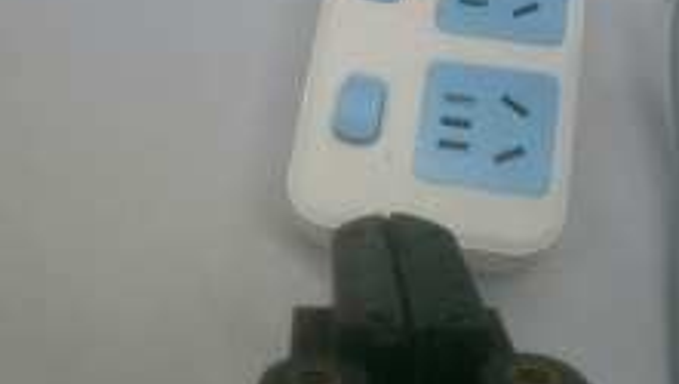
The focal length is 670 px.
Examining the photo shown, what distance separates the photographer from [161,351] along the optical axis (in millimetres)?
188

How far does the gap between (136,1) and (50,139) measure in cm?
5.4

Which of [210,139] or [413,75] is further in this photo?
[210,139]

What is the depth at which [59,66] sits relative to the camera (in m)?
0.216

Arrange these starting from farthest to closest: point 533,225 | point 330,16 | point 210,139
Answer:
point 210,139, point 330,16, point 533,225

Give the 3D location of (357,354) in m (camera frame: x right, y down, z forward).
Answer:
(0.002, 0.020, 0.081)

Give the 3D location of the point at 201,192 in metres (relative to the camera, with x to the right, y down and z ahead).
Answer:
(-0.042, 0.000, 0.202)

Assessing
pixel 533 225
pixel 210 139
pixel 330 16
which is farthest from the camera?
pixel 210 139

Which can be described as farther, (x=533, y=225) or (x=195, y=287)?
(x=195, y=287)

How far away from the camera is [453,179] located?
16.9cm

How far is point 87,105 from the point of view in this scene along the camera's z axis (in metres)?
0.212

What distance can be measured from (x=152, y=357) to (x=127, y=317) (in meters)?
0.014

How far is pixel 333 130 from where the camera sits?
0.576 feet

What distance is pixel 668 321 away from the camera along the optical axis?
185 mm

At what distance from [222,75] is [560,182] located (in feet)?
0.355

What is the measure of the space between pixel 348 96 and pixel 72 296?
0.327 ft

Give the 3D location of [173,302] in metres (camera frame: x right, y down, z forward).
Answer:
(-0.048, 0.032, 0.192)

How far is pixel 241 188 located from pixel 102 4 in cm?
8.1

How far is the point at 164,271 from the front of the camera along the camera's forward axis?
195 mm

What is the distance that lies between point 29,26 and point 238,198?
0.309 ft

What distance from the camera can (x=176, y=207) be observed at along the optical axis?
0.200m

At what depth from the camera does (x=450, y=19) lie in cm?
18.3

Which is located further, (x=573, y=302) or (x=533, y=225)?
(x=573, y=302)
